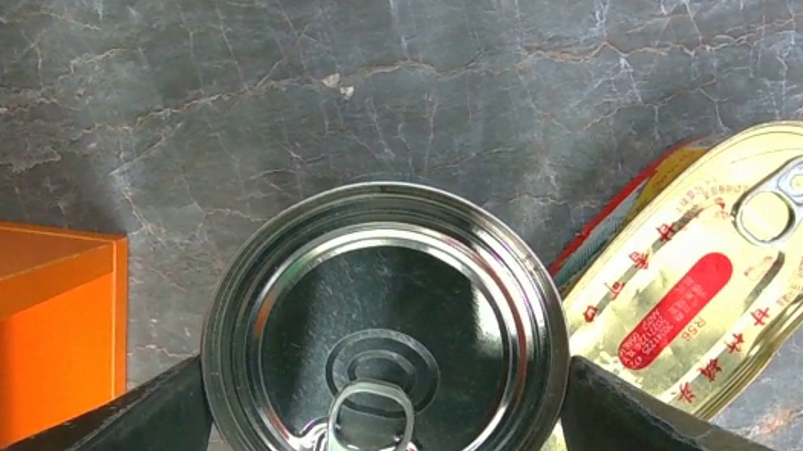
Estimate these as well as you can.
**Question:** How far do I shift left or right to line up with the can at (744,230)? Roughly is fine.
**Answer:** 0.12 m to the right

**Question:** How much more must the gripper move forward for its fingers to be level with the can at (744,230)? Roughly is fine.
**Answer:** 0.06 m

